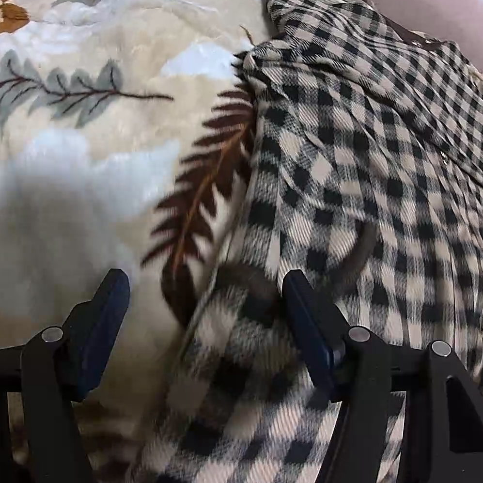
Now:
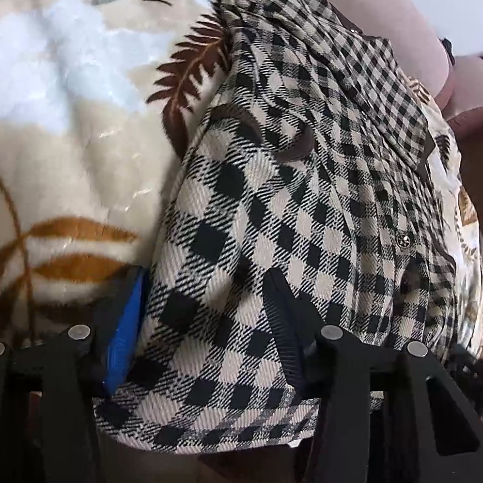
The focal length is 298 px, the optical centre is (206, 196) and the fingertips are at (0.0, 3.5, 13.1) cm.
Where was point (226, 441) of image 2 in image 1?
out of view
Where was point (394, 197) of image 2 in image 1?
[480, 273]
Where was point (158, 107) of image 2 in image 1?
[155, 269]
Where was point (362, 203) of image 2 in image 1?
[439, 304]
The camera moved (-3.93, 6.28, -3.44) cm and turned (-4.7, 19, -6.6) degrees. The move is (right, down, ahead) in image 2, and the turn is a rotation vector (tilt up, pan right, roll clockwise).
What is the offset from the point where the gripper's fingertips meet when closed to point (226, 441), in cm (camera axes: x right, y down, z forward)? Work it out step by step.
Match in image 1: out of view, so can't triangulate
Depth: about 11.8 cm
Right of the camera: about 1.1 cm
Down from the camera: about 13.0 cm
From the fingertips = (right, down, depth) - fingertips = (1.1, 13.0, 11.8) - (0.0, 3.5, 13.1) = (1.1, 9.5, -1.3) cm
Between the fingers? no
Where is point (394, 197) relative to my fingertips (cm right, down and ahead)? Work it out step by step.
Match in image 1: (480, 273)
Lens distortion: too large to triangulate
Depth: about 24.9 cm
Right of the camera: about 18.3 cm
Down from the camera: about 0.1 cm
From the fingertips = (right, down, depth) - fingertips = (18.3, 0.1, 24.9) - (0.0, 3.5, 13.1) = (18.3, -3.4, 11.8) cm
Between the fingers? no
